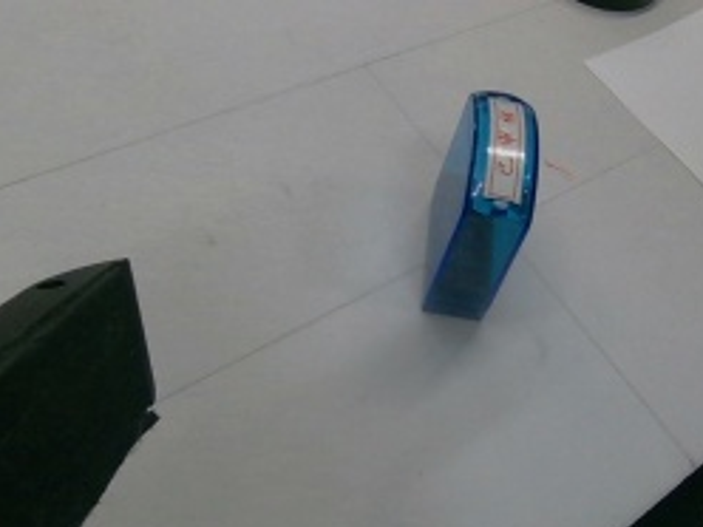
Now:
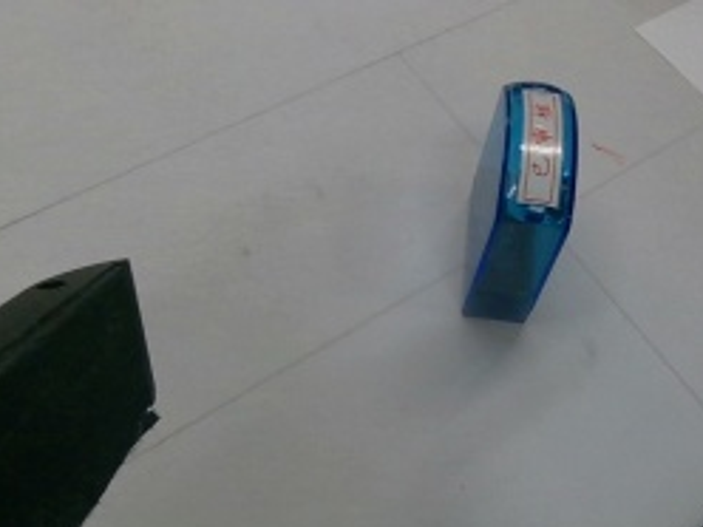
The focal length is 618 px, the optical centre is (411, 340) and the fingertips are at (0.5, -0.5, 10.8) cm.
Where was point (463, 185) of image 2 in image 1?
[424, 191]
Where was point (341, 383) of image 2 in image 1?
[304, 372]
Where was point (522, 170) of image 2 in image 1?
[489, 170]
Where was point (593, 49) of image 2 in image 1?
[547, 77]
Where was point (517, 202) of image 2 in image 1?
[483, 197]
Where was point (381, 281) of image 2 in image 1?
[344, 277]
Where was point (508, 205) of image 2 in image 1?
[474, 201]
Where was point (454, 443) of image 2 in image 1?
[414, 432]
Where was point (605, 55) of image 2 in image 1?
[557, 82]
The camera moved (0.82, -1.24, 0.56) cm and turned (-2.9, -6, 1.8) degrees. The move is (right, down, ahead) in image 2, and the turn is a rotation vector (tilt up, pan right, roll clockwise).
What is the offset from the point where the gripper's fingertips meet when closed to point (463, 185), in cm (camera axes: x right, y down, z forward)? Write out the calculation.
Same point in image 1: (424, 191)
Lens distortion: small
With the camera's turn undone = (424, 191) rotated by (2.9, 6, -1.8) degrees = (484, 155)
Parallax in y = 155 − 185 = -30 px
Pixels from centre = 155 − 340 = -185 px
Depth = (focal length × move down − pixels from centre × move ahead) / parallax = (618 × (-1.24) − (-185) × 0.56) / (-30) = (-766.32 − (-103.6)) / (-30) = -662.72 / (-30) = 22.1 cm
Right of the camera = (x − centre x) × depth / focal length = (463 − 411) × 22.1 / 618 = 1.9 cm
Down from the camera = (y − centre y) × depth / focal length = (185 − 340) × 22.1 / 618 = -5.5 cm
From the fingertips = (right, down, depth) − fingertips = (1.9, -5.5, 22.1) − (0.5, -0.5, 10.8) = (1.4, -5.0, 11.3) cm
Would closing now pinch that exact spot? no
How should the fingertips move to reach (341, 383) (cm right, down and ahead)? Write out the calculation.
Same point in image 1: (304, 372)
Lens distortion: small
With the camera's turn undone = (304, 372) rotated by (2.9, 6, -1.8) degrees = (370, 343)
Parallax in y = 343 − 383 = -40 px
Pixels from centre = 343 − 340 = 3 px
Depth = (focal length × move down − pixels from centre × move ahead) / parallax = (618 × (-1.24) − 3 × 0.56) / (-40) = (-766.32 − 1.68) / (-40) = -768 / (-40) = 19.2 cm
Right of the camera = (x − centre x) × depth / focal length = (341 − 411) × 19.2 / 618 = -2.2 cm
Down from the camera = (y − centre y) × depth / focal length = (383 − 340) × 19.2 / 618 = 1.3 cm
From the fingertips = (right, down, depth) − fingertips = (-2.2, 1.3, 19.2) − (0.5, -0.5, 10.8) = (-2.7, 1.8, 8.4) cm
Would closing now pinch that exact spot? no
